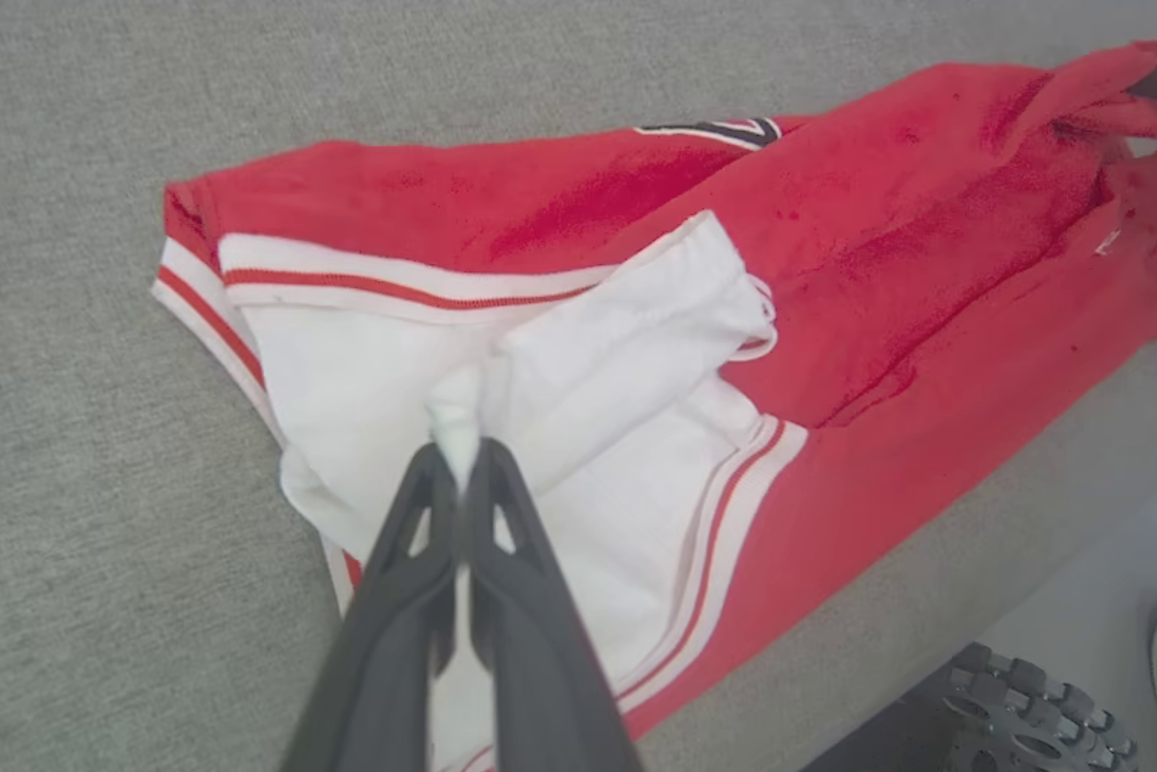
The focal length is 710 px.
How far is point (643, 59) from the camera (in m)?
0.262
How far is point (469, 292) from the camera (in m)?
0.201
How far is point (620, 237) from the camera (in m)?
0.225
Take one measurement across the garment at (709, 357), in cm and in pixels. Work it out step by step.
True size ≈ 17.6 cm
Endpoints: (680, 126), (747, 656)
Apparent size = sqrt((747 - 680)^2 + (656 - 126)^2) = 534 px
